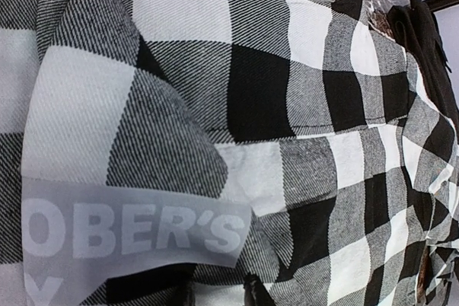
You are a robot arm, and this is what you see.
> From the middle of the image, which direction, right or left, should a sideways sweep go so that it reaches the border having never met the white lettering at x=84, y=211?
right
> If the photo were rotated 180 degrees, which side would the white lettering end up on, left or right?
right
